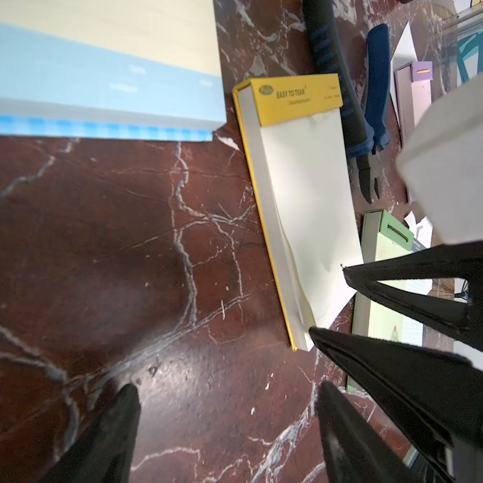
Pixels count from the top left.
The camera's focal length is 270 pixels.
| fingertip approach distance the yellow header @ x=298, y=96 | 0.106 meters |
| L/R offset from the jaws to the yellow header @ x=298, y=96 | right: 0.040 meters |
